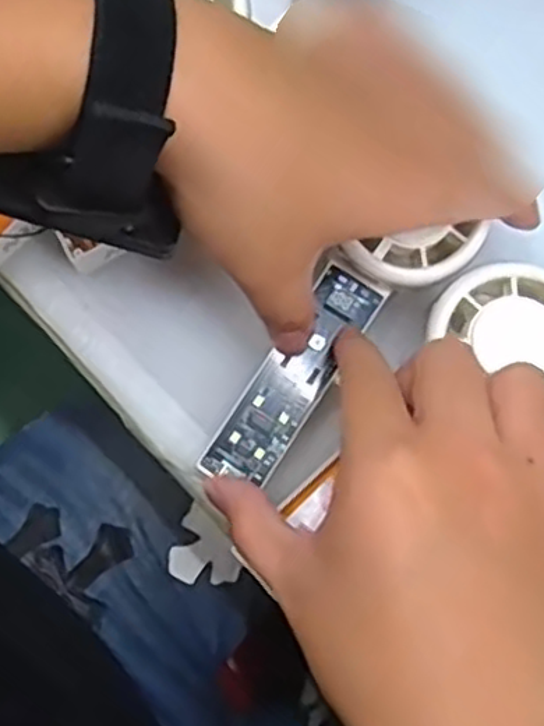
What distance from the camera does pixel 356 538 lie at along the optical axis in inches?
9.81

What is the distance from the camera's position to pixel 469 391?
0.896ft

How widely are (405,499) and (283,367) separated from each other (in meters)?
0.094

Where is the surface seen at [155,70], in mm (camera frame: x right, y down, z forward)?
(-31, -75, 214)

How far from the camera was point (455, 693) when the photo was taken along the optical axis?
230mm

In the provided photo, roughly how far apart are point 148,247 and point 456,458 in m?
0.116

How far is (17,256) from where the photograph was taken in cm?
34.8

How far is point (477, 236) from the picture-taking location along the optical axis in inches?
12.58

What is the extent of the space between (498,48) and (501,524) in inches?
10.22

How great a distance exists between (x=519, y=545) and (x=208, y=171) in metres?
0.135

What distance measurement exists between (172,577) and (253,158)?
30.7 centimetres

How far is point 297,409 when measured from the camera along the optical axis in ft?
1.063

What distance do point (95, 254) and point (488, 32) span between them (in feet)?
0.716

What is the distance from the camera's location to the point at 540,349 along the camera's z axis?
12.21 inches

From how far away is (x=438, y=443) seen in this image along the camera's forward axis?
0.840 ft

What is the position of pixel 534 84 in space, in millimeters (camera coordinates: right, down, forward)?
(121, -132, 418)

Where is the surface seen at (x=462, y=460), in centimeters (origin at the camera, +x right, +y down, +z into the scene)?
(5.3, 2.8, 25.4)

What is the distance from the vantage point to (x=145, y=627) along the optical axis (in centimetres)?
48.0
